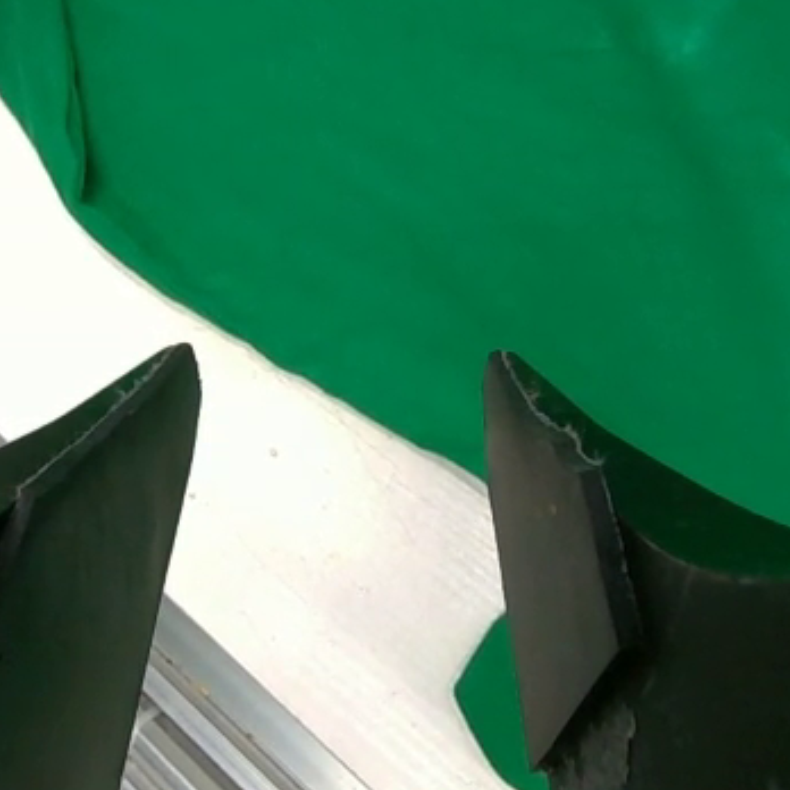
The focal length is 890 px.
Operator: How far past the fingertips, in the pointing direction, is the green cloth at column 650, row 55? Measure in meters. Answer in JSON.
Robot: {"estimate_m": 0.140}
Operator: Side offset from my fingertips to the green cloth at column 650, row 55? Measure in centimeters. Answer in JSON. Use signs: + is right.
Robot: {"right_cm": 8.9}
